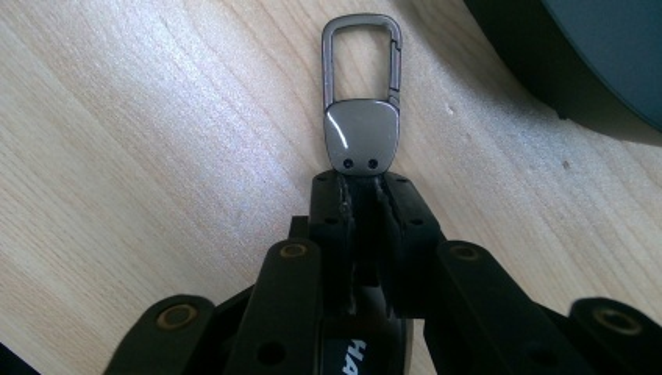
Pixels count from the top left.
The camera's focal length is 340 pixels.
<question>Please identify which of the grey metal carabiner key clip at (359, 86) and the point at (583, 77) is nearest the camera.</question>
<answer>point at (583, 77)</answer>
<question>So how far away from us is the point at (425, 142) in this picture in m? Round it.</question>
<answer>0.10</answer>
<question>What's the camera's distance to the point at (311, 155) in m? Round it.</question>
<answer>0.10</answer>
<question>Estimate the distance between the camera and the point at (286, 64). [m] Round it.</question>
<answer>0.10</answer>
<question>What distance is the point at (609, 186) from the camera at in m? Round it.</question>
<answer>0.11</answer>
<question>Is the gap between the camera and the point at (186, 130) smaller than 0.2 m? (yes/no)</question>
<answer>yes</answer>
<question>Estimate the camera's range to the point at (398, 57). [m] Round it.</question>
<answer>0.09</answer>
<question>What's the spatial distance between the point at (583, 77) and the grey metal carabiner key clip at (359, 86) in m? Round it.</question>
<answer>0.05</answer>
